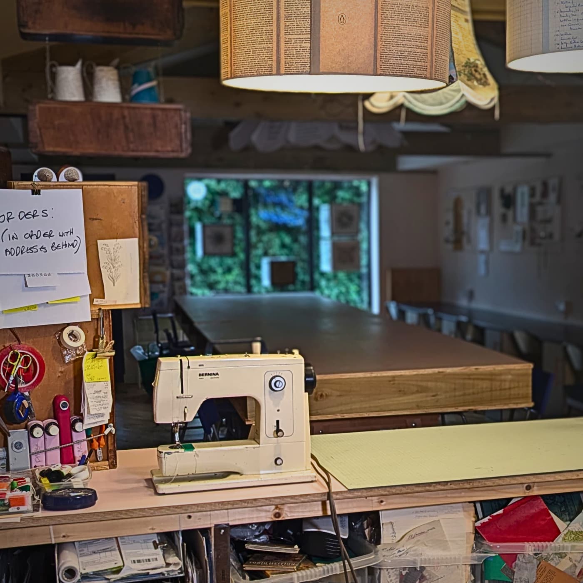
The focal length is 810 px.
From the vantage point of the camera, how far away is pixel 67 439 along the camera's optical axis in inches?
79.2

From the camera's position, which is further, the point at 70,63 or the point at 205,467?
the point at 70,63

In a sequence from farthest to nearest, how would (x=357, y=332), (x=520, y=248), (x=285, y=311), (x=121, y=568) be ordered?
(x=520, y=248)
(x=285, y=311)
(x=357, y=332)
(x=121, y=568)

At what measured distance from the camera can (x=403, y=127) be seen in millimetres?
7973

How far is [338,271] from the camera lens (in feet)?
31.2

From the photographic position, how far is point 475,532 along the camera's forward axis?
207cm

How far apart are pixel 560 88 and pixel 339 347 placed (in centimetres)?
342

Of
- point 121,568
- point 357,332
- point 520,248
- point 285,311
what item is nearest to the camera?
point 121,568

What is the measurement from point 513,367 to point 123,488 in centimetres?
145

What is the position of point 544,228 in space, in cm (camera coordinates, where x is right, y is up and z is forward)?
(229, 57, 731)

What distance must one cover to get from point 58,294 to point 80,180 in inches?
11.7

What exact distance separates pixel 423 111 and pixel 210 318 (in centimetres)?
152

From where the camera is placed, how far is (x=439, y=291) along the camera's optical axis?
9.68 meters

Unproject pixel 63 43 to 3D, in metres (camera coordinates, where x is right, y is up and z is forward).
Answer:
(-0.95, 1.04, 3.39)

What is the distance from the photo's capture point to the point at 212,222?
9.08 metres

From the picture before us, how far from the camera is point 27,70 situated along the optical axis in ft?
14.3

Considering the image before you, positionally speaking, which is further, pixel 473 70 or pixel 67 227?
pixel 473 70

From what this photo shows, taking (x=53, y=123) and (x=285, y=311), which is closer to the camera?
(x=53, y=123)

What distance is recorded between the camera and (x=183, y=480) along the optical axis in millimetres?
1891

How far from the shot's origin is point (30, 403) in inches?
78.3

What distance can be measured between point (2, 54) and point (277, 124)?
260 centimetres

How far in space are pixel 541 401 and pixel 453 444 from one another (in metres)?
1.65

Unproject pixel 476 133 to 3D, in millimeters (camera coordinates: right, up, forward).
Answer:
(1796, 1529, 7844)
